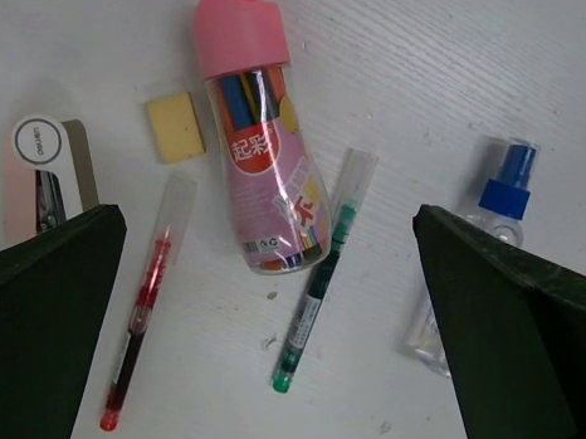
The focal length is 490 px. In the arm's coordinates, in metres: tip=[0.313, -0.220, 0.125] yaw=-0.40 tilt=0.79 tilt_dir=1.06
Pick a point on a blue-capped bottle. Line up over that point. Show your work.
Blue-capped bottle: at (498, 214)
Going straight down, the gripper lands at: (256, 179)
Gap right in the image ≈ 0.126 m
Gap up in the image ≈ -0.024 m
Image right, in the arm's axes = (cos(yaw), sin(yaw)) = (cos(-0.40), sin(-0.40)) = (0.921, -0.389)
Image up, in the arm's axes = (-sin(yaw), cos(yaw)) = (0.389, 0.921)
Move = gap right · image right + gap up · image up = 0.126 · (0.921, -0.389) + (-0.024) · (0.389, 0.921) = (0.107, -0.071) m
Goal = tip + move = (0.313, -0.220) + (0.107, -0.071) = (0.420, -0.291) m
Length of the move = √(0.107² + (-0.071)²) = 0.128 m
Lined up to begin with (within 0.02 m)? 0.128 ≥ 0.02, so no
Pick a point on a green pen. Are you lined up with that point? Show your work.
Green pen: at (361, 164)
Going straight down, the gripper lands at: (256, 179)
Gap right in the image ≈ 0.058 m
Gap up in the image ≈ 0.001 m
Image right, in the arm's axes = (cos(yaw), sin(yaw)) = (cos(-0.40), sin(-0.40)) = (0.921, -0.389)
Image up, in the arm's axes = (-sin(yaw), cos(yaw)) = (0.389, 0.921)
Move = gap right · image right + gap up · image up = 0.058 · (0.921, -0.389) + 0.001 · (0.389, 0.921) = (0.054, -0.022) m
Goal = tip + move = (0.313, -0.220) + (0.054, -0.022) = (0.367, -0.242) m
Length of the move = √(0.054² + (-0.022)²) = 0.058 m
Lined up (within 0.02 m)? 0.058 ≥ 0.02, so no
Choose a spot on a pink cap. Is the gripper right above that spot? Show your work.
Pink cap: at (240, 38)
Going straight down, the gripper lands at: (256, 179)
Gap right in the image ≈ -0.005 m
Gap up in the image ≈ 0.062 m
Image right, in the arm's axes = (cos(yaw), sin(yaw)) = (cos(-0.40), sin(-0.40)) = (0.921, -0.389)
Image up, in the arm's axes = (-sin(yaw), cos(yaw)) = (0.389, 0.921)
Move = gap right · image right + gap up · image up = -0.005 · (0.921, -0.389) + 0.062 · (0.389, 0.921) = (0.020, 0.059) m
Goal = tip + move = (0.313, -0.220) + (0.020, 0.059) = (0.333, -0.161) m
Length of the move = √(0.020² + 0.059²) = 0.062 m
Lined up (within 0.02 m)? 0.062 ≥ 0.02, so no
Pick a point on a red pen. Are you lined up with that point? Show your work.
Red pen: at (179, 195)
Going straight down, the gripper lands at: (256, 179)
Gap right in the image ≈ -0.038 m
Gap up in the image ≈ -0.014 m
Image right, in the arm's axes = (cos(yaw), sin(yaw)) = (cos(-0.40), sin(-0.40)) = (0.921, -0.389)
Image up, in the arm's axes = (-sin(yaw), cos(yaw)) = (0.389, 0.921)
Move = gap right · image right + gap up · image up = -0.038 · (0.921, -0.389) + (-0.014) · (0.389, 0.921) = (-0.040, 0.002) m
Goal = tip + move = (0.313, -0.220) + (-0.040, 0.002) = (0.273, -0.218) m
Length of the move = √((-0.040)² + 0.002²) = 0.040 m
Lined up (within 0.02 m)? 0.040 ≥ 0.02, so no
